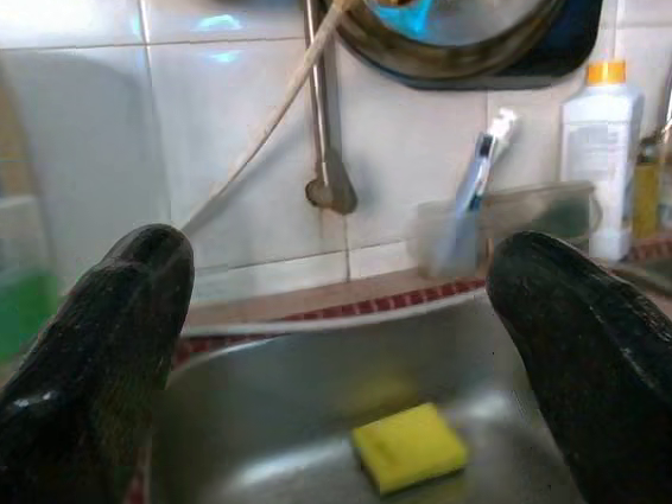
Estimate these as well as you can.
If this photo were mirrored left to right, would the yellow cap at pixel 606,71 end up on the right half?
No.
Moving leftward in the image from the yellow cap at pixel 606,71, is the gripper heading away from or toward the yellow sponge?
Toward.
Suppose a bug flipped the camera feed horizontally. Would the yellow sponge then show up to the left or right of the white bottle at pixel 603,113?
Right.
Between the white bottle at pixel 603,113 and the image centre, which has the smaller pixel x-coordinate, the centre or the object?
The centre.
